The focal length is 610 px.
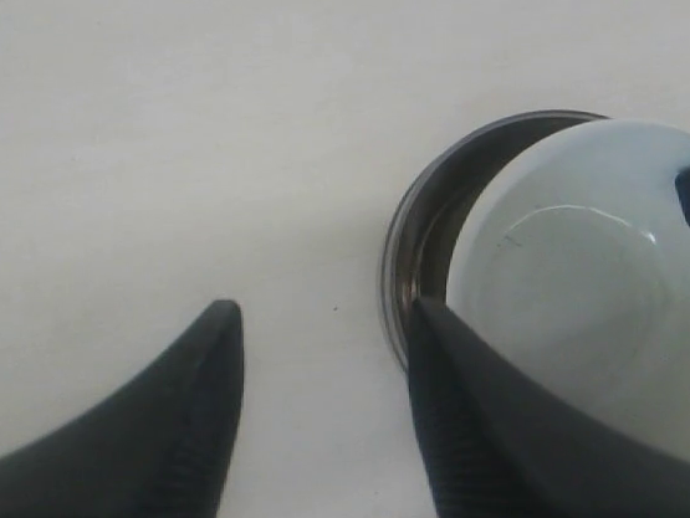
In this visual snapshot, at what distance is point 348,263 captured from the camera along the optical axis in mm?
321

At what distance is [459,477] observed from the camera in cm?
8.6

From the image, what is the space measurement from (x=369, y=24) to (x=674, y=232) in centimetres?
20.5

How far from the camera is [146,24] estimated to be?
34.0 cm

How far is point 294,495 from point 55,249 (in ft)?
0.564

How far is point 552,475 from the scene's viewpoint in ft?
0.197

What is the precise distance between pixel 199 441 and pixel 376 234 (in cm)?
23.6

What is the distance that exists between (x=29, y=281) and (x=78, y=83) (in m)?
0.111

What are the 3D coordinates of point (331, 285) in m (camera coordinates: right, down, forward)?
(-0.007, 0.013, 0.318)

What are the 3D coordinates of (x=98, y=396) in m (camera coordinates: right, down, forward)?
(-0.120, 0.067, 0.302)

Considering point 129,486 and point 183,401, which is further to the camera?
point 183,401

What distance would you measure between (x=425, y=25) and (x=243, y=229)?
0.159 meters

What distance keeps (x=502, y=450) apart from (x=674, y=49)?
1.205 ft

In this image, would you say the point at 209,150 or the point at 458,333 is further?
the point at 209,150

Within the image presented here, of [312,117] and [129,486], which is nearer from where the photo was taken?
[129,486]

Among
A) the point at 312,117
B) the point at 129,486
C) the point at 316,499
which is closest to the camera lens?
the point at 129,486

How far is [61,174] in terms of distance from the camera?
0.321 m

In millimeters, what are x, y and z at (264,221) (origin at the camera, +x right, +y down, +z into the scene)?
(-43, -20, 323)

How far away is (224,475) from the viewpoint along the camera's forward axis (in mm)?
110

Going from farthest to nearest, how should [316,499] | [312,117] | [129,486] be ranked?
[312,117]
[316,499]
[129,486]

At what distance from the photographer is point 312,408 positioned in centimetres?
30.6

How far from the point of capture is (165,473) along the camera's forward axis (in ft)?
0.261

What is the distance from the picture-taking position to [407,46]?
0.346 metres
